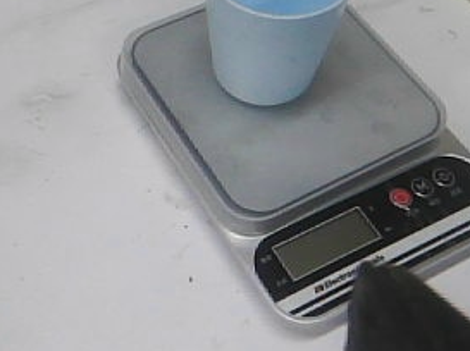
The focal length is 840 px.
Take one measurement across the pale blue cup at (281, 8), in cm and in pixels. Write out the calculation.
Actual size ≈ 6.4 cm
Edges: (207, 8), (343, 8)
Size in the image = 343 − 207 = 136 px
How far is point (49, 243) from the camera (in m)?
0.45
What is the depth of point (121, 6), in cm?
55.9
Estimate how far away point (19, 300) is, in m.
0.43
